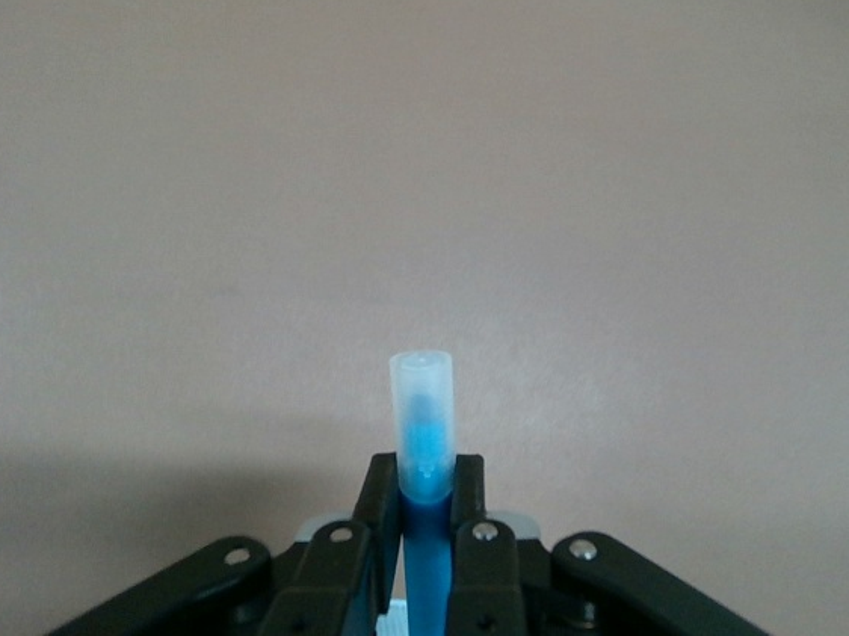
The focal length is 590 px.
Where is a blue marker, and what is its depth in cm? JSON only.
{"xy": [420, 372], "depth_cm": 13.7}
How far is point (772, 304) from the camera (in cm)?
35.0
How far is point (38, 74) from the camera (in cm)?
30.1
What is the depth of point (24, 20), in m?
0.31
